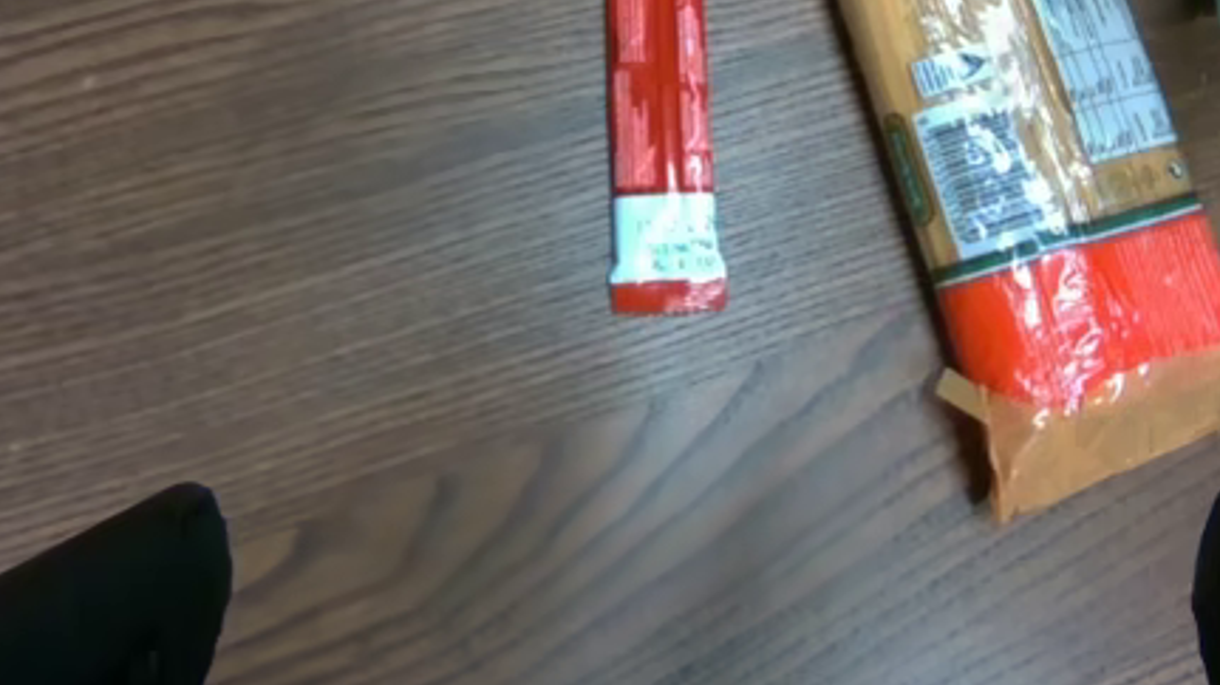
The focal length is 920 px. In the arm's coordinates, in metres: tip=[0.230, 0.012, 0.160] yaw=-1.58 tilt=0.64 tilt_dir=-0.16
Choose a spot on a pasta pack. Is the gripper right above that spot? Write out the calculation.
Pasta pack: pixel (1009, 69)
Spot straight below the gripper: (626, 435)
Error right in the image ≈ 0.105 m
Error up in the image ≈ 0.103 m
Image right, in the arm's axes = (cos(yaw), sin(yaw)) = (cos(-1.58), sin(-1.58)) = (-0.009, -1.000)
Image up, in the arm's axes = (-sin(yaw), cos(yaw)) = (1.000, -0.009)
Move = error right · image right + error up · image up = 0.105 · (-0.009, -1.000) + 0.103 · (1.000, -0.009) = (0.102, -0.106) m
New position = tip + move = (0.230, 0.012) + (0.102, -0.106) = (0.332, -0.094) m
Distance to move = √(0.102² + (-0.106)²) = 0.147 m
Lined up (within 0.02 m)? 0.147 ≥ 0.02, so no
